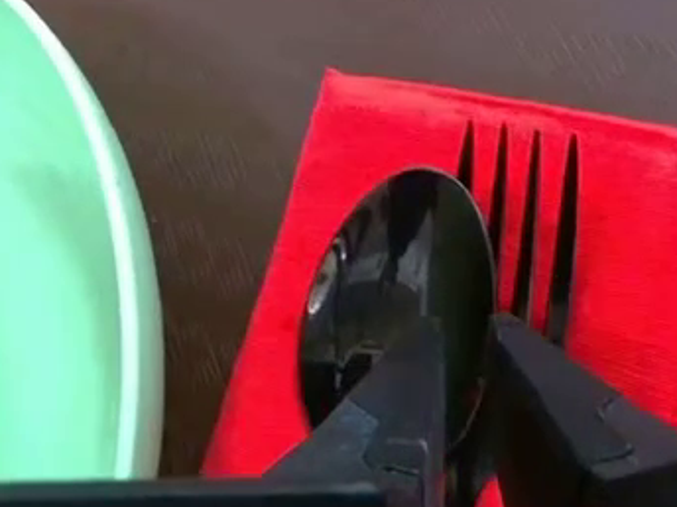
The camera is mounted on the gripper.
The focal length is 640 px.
So how far away from us is the black spoon at 392,278 in this picture in centimeters? Answer in JSON.
Answer:
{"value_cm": 12.1}
Camera-to-spot at pixel 331,238 range in centimeters? Answer in JSON.
Answer:
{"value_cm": 14.0}
How far from the camera would you say the black fork at 532,213 is in centimeters? Answer in JSON.
Answer:
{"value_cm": 12.0}
Estimate depth: the spot at pixel 256,433. I need it in centimeters. Answer in JSON.
Answer:
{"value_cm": 14.4}
